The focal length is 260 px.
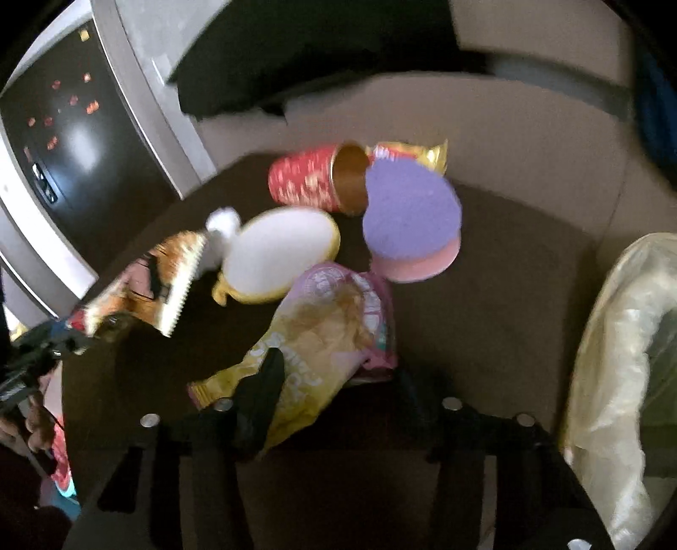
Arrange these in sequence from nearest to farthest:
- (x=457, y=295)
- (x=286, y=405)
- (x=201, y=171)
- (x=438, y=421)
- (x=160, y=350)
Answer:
1. (x=438, y=421)
2. (x=286, y=405)
3. (x=457, y=295)
4. (x=160, y=350)
5. (x=201, y=171)

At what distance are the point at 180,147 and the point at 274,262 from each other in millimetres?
735

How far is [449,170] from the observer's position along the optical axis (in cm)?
23.3

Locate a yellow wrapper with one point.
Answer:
(417, 155)

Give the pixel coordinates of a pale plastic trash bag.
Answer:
(621,359)

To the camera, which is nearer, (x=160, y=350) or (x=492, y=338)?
(x=492, y=338)

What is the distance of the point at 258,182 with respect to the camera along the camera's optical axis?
1.132ft

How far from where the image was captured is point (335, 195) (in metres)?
0.194

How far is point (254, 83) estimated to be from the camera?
10.89 inches

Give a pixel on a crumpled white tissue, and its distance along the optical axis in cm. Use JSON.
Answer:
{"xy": [222, 226], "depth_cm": 23.1}

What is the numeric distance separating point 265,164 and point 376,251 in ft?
1.077

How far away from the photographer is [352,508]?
3.62 inches

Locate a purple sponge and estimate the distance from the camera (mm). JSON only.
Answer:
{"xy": [408, 211], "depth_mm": 160}

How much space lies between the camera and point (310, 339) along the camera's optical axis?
11.2 cm

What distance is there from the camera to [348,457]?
4.33 inches

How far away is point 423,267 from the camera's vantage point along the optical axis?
155 millimetres

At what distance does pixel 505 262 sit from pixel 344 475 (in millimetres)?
170

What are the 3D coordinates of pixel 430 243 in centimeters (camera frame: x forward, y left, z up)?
(14.5, -5.5, 2.5)

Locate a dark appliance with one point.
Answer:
(63, 138)

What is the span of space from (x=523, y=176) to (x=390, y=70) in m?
0.162

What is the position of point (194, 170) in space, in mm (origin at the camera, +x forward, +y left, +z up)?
(683, 458, 372)

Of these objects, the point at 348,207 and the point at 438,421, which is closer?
the point at 438,421
